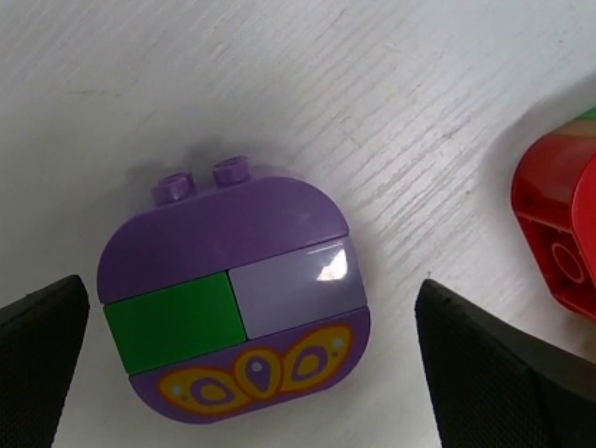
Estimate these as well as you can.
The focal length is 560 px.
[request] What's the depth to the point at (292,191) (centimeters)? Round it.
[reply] About 14 cm
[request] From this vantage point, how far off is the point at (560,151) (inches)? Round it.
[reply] About 6 in
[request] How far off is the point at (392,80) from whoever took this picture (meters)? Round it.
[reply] About 0.17 m
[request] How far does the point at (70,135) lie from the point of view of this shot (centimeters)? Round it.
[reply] About 16 cm
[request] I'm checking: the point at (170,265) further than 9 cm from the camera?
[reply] Yes
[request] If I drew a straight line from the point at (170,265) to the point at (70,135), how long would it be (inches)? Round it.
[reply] About 2 in
